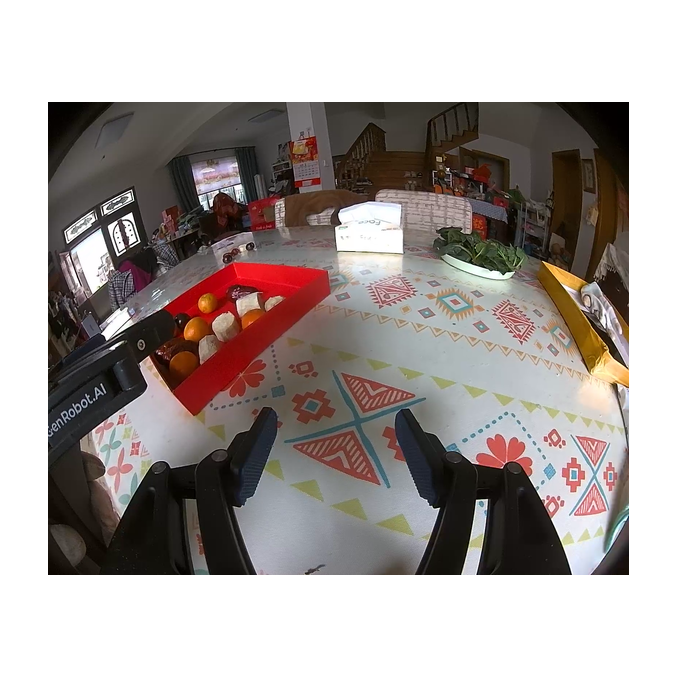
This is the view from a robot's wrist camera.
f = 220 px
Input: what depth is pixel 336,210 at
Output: 811mm
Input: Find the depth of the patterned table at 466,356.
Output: 191mm
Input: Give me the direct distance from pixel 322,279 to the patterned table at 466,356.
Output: 193mm
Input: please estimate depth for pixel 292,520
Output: 109mm
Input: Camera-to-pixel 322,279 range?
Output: 274mm
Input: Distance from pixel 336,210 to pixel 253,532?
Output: 1016mm
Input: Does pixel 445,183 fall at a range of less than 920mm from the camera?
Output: No
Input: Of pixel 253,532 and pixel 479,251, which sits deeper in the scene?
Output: Pixel 479,251
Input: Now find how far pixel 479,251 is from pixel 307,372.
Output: 355mm
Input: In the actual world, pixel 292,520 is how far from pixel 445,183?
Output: 2905mm
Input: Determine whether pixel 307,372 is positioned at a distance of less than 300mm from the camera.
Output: Yes
